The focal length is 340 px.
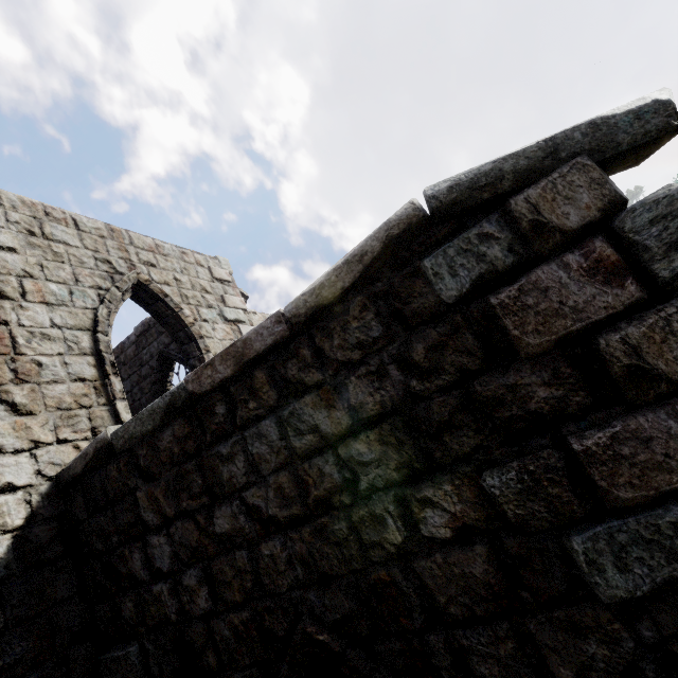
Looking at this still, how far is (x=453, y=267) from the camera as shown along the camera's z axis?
2061 millimetres

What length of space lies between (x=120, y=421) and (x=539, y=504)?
5.17 meters

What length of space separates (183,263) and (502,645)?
8.27 metres

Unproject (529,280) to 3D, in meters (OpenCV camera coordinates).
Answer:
(1.05, -0.32, 1.87)

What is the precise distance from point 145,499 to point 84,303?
12.1ft

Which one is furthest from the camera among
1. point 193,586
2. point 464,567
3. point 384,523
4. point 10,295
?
point 10,295

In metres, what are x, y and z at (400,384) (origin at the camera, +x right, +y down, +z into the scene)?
(0.40, 0.29, 2.21)

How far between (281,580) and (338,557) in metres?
0.57

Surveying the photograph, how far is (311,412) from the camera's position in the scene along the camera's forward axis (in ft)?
8.21

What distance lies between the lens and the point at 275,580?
2.59m

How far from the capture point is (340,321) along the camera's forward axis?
95.6 inches

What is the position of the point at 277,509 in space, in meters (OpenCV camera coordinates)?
(-0.48, 1.31, 2.61)

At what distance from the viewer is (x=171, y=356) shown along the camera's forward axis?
9719 millimetres

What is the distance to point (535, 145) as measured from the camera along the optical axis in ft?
6.16

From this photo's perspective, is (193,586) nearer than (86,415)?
Yes

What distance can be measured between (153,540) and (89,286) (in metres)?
4.36

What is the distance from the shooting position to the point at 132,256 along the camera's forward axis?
6.71 m

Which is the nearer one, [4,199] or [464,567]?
[464,567]

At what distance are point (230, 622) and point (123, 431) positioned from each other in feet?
6.55

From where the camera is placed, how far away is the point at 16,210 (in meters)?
5.25

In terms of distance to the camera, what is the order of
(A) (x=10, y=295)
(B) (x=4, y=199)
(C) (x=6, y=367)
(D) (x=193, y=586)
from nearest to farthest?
(D) (x=193, y=586)
(C) (x=6, y=367)
(A) (x=10, y=295)
(B) (x=4, y=199)

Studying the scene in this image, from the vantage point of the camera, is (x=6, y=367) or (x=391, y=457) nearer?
(x=391, y=457)

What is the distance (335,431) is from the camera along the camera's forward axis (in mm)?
2414
